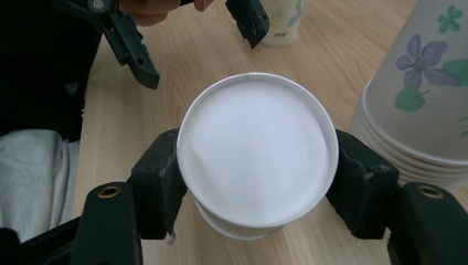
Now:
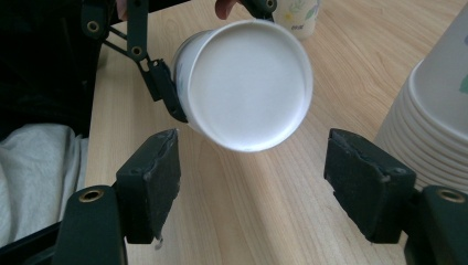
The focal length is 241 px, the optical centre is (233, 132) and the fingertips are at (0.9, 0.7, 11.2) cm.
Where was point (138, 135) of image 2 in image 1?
[127, 138]
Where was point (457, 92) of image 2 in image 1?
[393, 107]
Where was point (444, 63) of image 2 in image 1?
[383, 82]
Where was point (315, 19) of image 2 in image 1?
[297, 26]
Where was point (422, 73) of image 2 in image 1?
[370, 90]
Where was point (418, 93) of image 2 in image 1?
[368, 106]
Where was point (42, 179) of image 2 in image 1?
[33, 180]
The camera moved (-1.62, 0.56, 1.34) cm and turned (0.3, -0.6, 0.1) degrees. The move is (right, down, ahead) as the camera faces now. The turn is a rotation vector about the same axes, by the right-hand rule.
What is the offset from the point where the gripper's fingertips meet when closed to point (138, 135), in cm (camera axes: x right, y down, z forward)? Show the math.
Same point in image 1: (127, 138)
Lens distortion: small
With the camera's turn undone = (127, 138) rotated by (-0.3, 0.6, -0.1) degrees = (130, 139)
Parallax in x = 130 - 138 = -8 px, too small to triangulate
Depth by eye ≈ 26.6 cm
Right of the camera = (x - centre x) × depth / focal length = (138 - 233) × 26.6 / 241 = -10.5 cm
Down from the camera = (y - centre y) × depth / focal length = (135 - 132) × 26.6 / 241 = 0.3 cm
Offset = (right, down, depth) - fingertips = (-10.5, 0.3, 26.6) - (0.9, 0.7, 11.2) = (-11.4, -0.4, 15.4) cm
Is that point where the fingertips would close? no
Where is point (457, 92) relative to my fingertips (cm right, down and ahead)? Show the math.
Same point in image 1: (393, 107)
Lens distortion: small
With the camera's turn undone = (393, 107) rotated by (-0.3, 0.6, -0.1) degrees = (397, 108)
Parallax in x = 397 - 457 = -60 px
Pixels from centre = 397 - 233 = 164 px
Depth = (focal length × move right - pixels from centre × move ahead) / parallax = (241 × (-1.62) - 164 × 1.34) / (-60) = (-390.42 - 219.76) / (-60) = -610.18 / (-60) = 10.2 cm
Right of the camera = (x - centre x) × depth / focal length = (457 - 233) × 10.2 / 241 = 9.5 cm
Down from the camera = (y - centre y) × depth / focal length = (92 - 132) × 10.2 / 241 = -1.7 cm
Offset = (right, down, depth) - fingertips = (9.5, -1.7, 10.2) - (0.9, 0.7, 11.2) = (8.6, -2.4, -1.0) cm
Is that point where the fingertips would close? no
